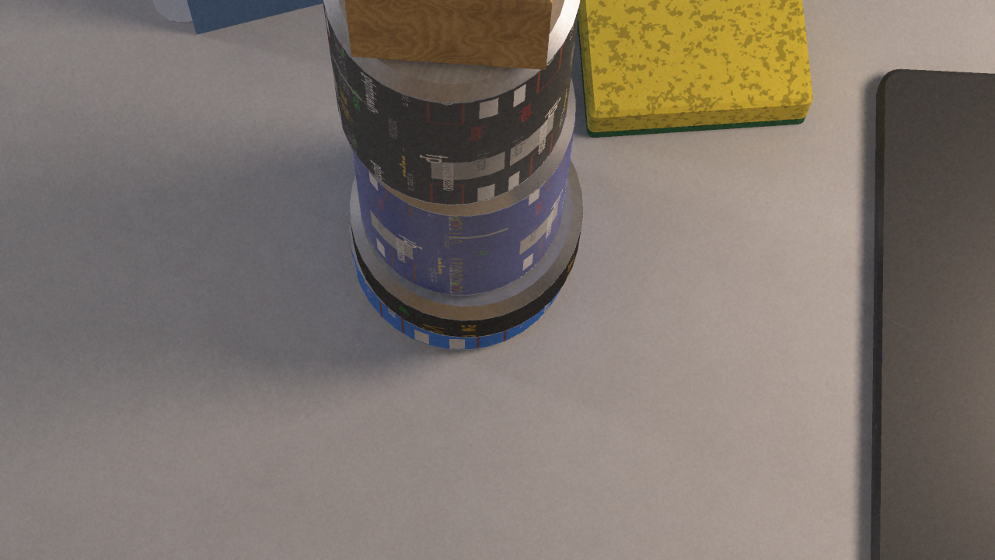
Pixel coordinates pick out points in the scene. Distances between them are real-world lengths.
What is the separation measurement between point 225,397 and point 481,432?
99 mm

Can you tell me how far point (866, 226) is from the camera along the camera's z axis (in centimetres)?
103.0

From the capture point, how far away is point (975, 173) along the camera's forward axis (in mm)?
1024

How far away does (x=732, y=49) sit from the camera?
3.344 feet

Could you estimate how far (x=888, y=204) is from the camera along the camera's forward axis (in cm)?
102.0

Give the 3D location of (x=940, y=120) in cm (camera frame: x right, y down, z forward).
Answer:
(17.3, -6.2, 102.9)

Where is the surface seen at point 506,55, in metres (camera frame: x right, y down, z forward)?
(0.002, -0.062, 0.728)

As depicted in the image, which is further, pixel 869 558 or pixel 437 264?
pixel 869 558

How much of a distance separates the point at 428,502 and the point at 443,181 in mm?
219

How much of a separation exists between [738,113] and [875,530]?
0.168m

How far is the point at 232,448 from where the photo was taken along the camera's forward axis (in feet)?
3.296

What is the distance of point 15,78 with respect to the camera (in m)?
1.041

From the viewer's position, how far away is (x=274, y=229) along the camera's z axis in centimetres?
102.7

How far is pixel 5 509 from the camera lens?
3.273 ft

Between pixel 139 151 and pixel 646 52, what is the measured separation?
7.95 inches

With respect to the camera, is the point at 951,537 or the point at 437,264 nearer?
the point at 437,264

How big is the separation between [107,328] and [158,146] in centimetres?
7.5

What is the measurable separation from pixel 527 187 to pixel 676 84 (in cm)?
18.4

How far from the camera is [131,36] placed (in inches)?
41.20

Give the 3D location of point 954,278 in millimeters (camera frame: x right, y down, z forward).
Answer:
(175, -1, 1013)
